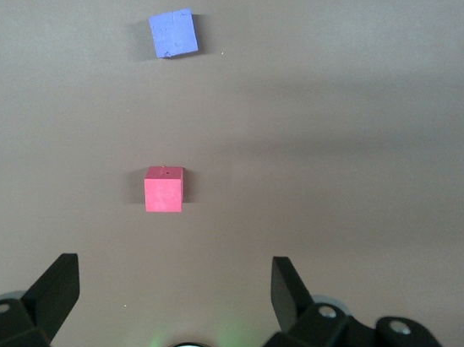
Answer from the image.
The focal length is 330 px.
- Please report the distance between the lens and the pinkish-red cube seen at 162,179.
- About 532mm.
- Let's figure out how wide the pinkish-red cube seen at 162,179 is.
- About 61mm.
